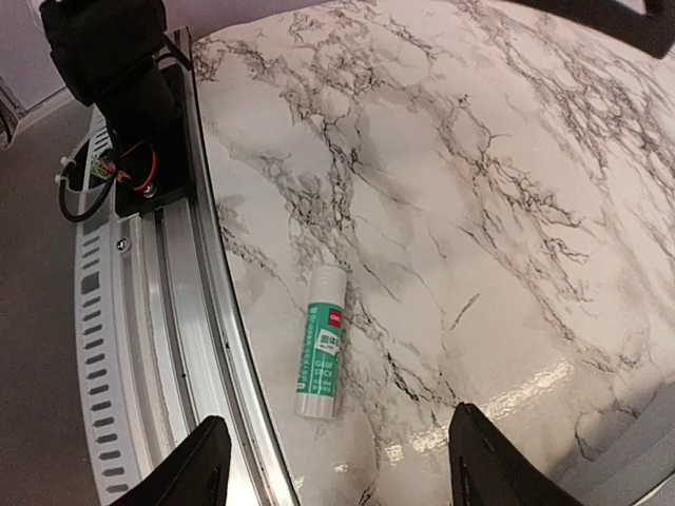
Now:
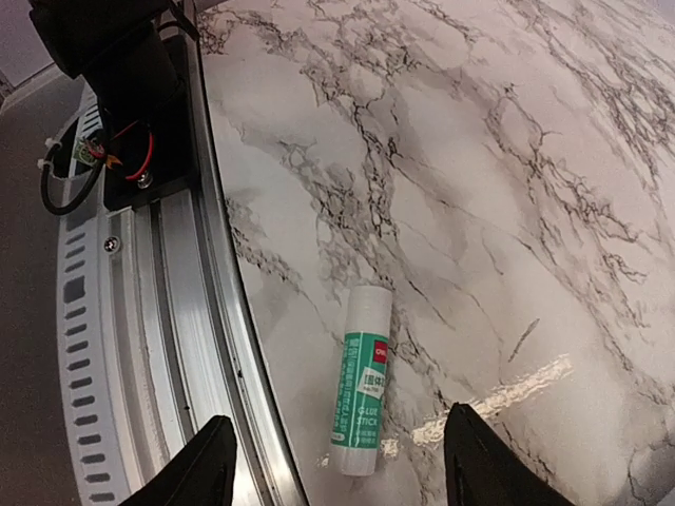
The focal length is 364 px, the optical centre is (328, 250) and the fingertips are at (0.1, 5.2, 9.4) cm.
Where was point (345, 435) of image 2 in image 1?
[305, 383]
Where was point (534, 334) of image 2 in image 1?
[474, 307]
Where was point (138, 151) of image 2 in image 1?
[144, 166]
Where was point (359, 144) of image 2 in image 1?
[326, 156]
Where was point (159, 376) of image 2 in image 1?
[161, 349]
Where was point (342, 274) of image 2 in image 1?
[308, 261]
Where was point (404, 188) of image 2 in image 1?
[362, 190]
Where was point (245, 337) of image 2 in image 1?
[231, 314]
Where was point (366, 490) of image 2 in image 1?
[328, 437]
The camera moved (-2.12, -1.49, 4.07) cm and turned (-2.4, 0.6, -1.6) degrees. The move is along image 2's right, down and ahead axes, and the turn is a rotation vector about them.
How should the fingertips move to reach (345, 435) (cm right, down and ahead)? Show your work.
Same point in image 1: (305, 383)
Lens distortion: too large to triangulate
Depth by eye ~ 13.0 cm
Right of the camera ~ 0.7 cm
Down from the camera ~ 7.2 cm
From the fingertips = (right, down, depth) - fingertips = (0.7, 7.2, 13.0) - (0.1, 5.2, 9.4) = (0.6, 2.0, 3.6) cm
If I closed now, would that point be between the fingertips? no
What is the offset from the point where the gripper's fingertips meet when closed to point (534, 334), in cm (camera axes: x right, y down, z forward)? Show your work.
Same point in image 1: (474, 307)
Lens distortion: too large to triangulate
Depth by eye ~ 15.7 cm
Right of the camera ~ 10.2 cm
Down from the camera ~ 4.2 cm
From the fingertips = (right, down, depth) - fingertips = (10.2, 4.2, 15.7) - (0.1, 5.2, 9.4) = (10.1, -1.0, 6.3) cm
If I closed now, would that point be between the fingertips? no
